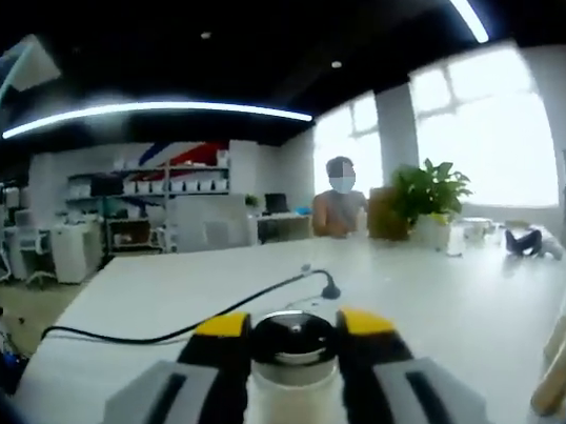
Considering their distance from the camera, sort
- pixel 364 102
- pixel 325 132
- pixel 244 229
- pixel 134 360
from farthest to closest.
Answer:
pixel 325 132 → pixel 364 102 → pixel 244 229 → pixel 134 360

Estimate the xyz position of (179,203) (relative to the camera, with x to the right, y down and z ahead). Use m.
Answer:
(-0.594, -0.050, 1.164)

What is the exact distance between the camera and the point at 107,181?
2.653 m

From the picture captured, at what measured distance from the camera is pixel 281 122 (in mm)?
5343

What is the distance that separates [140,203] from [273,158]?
3.489 meters

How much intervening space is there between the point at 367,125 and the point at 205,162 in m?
3.623

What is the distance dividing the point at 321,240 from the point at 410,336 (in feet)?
2.712

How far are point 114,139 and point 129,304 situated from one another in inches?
207.38

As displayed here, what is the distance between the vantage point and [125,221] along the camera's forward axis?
12.576 ft

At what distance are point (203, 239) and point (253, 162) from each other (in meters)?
4.461

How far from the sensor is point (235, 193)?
199.73 inches

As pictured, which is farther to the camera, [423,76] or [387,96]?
[387,96]

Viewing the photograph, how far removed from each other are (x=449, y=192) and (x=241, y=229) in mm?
1112

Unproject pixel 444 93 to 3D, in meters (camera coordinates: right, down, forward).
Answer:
(1.929, -1.472, 1.844)

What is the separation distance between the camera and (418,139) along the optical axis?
7.689ft

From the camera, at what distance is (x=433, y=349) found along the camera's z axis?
184 millimetres

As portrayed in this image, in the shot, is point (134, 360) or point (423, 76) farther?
point (423, 76)

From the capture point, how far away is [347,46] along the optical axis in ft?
6.756

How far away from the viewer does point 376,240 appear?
0.967 m

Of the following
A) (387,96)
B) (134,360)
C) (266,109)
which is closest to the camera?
(134,360)

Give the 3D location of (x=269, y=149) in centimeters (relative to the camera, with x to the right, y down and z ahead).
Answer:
(-35.7, -163.8, 566.5)

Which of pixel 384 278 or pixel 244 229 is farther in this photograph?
pixel 244 229

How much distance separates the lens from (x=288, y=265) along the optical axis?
0.642 m
